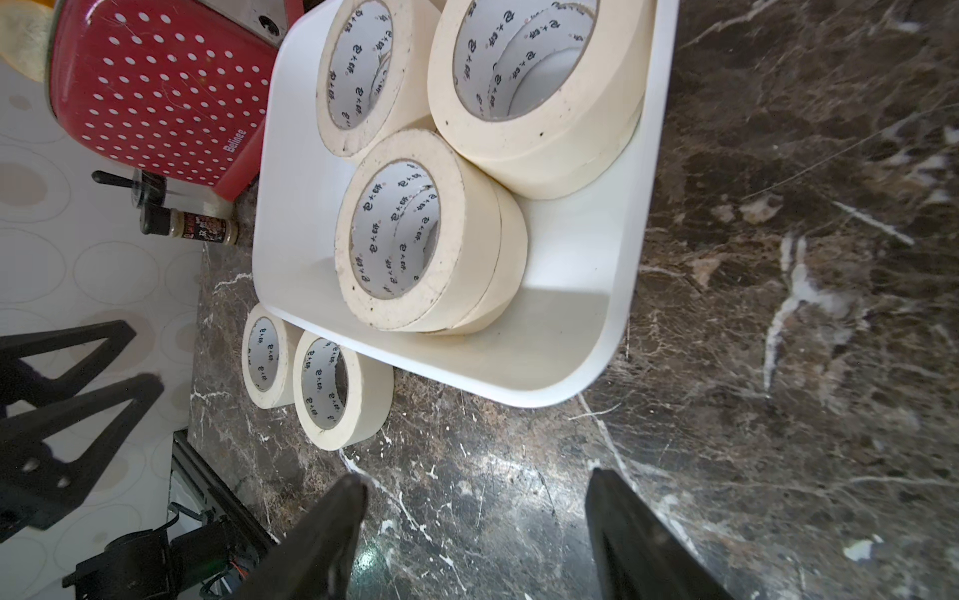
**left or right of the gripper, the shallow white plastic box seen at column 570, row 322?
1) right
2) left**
1) right

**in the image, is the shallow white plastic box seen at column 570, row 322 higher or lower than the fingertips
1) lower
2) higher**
2) higher

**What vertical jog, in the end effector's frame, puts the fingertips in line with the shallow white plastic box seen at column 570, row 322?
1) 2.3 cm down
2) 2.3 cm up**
1) 2.3 cm down

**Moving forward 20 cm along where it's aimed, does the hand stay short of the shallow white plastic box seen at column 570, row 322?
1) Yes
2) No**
2) No

